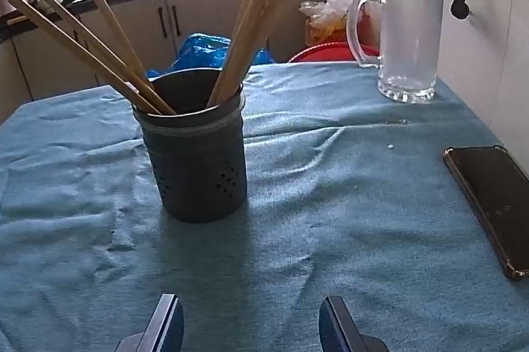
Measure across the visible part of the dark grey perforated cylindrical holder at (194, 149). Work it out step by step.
True size ≈ 12.5 cm
Opposite edges: (177, 71), (223, 217)
Apparent size = √((223 - 177)² + (217 - 71)²) = 153 px
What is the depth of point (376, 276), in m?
0.242
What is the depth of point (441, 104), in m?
0.417
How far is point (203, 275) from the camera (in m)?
0.259
